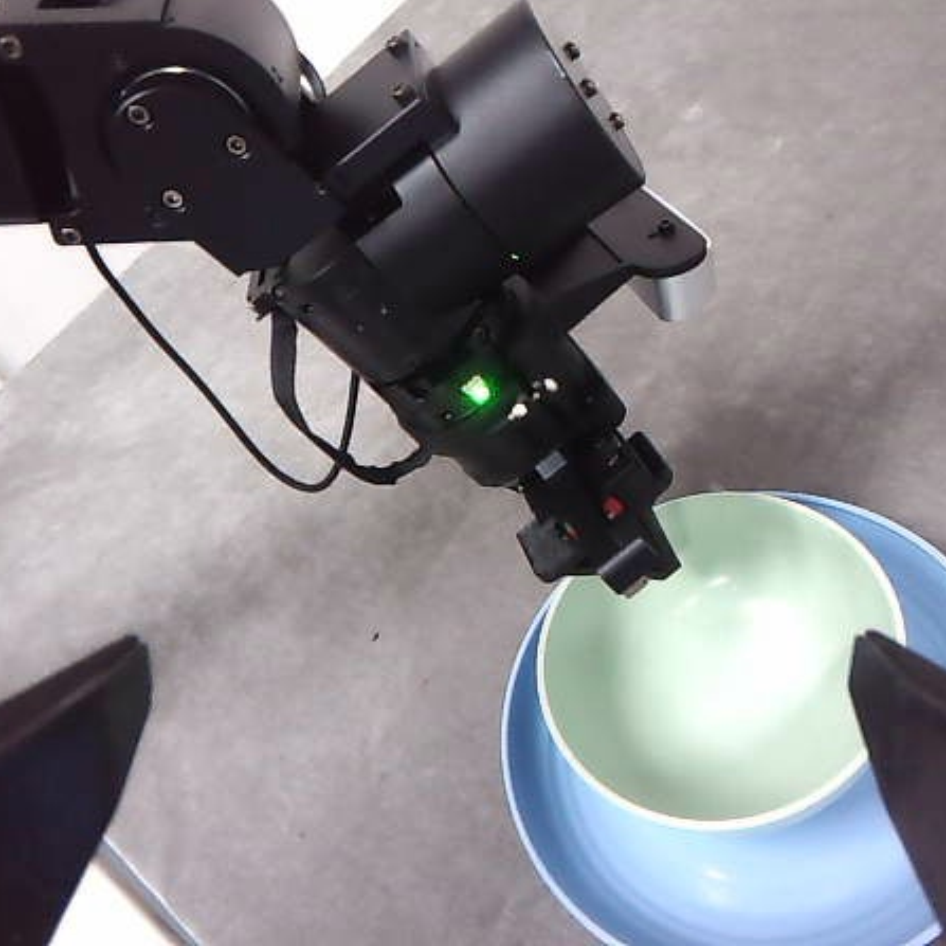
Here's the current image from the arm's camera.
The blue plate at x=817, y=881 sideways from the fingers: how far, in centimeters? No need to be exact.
right: 11cm
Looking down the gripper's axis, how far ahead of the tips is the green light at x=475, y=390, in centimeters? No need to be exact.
18cm
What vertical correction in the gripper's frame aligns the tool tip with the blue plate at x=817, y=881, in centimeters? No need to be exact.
down: 20cm
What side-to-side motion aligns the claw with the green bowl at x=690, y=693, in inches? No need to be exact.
right: 3in
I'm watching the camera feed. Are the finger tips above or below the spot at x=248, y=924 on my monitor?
above
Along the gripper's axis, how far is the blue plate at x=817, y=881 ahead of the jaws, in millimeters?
159mm
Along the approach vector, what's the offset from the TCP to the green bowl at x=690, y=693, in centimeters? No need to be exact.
23cm
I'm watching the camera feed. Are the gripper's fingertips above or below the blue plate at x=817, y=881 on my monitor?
above
